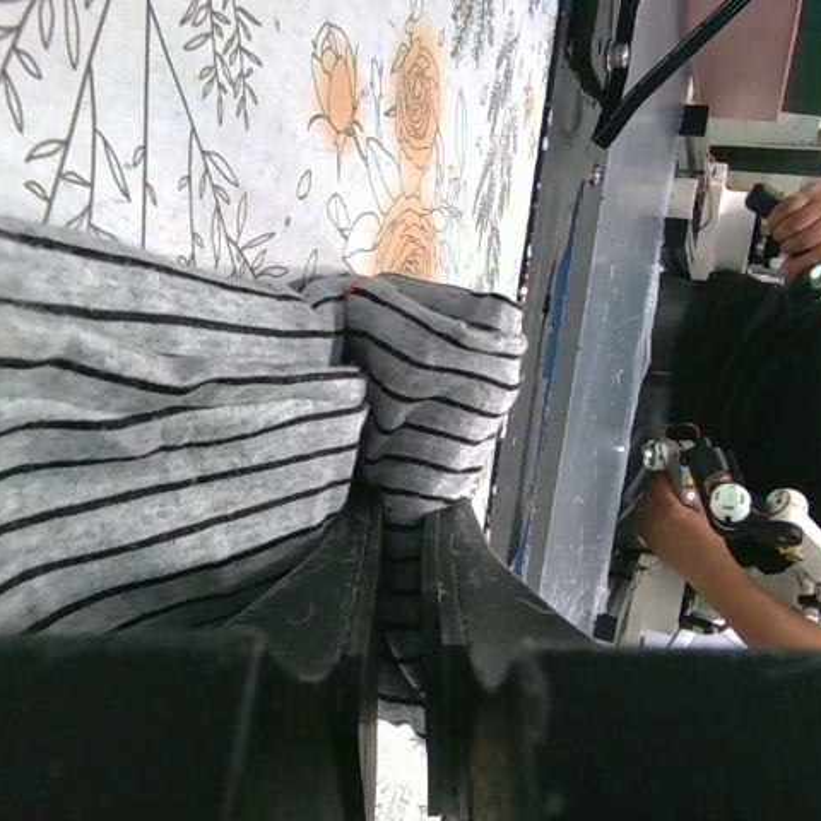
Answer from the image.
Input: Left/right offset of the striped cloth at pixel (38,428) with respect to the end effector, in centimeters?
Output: 4.0 cm left
